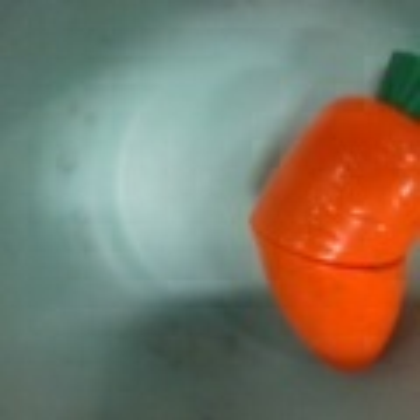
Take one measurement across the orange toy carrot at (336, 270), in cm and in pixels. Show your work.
Real size ≈ 6.2 cm
Edge pixels: (336, 103), (336, 365)
Apparent size = 365 − 103 = 262 px
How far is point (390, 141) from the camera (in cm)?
10.8
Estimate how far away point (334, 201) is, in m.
0.108
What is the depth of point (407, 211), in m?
0.108
